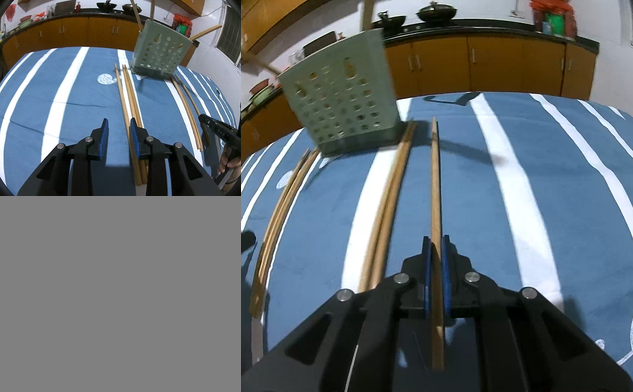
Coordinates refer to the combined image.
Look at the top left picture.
The desk located at (57, 89) from pixel (170, 37), distance?
Answer:
26.2 cm
Pixel (99, 124) is it farther from camera than the desk located at (57, 89)?
Answer:
nope
Please report the distance between the lens and pixel (200, 101).
Answer:
24.1 cm
Distance between pixel (200, 101) and pixel (54, 67) please
Answer:
45.7 cm
What's the distance from my viewpoint to pixel (103, 111)?
Answer:
15.5 cm
Range to pixel (54, 67)?
Answer:
20.0 cm
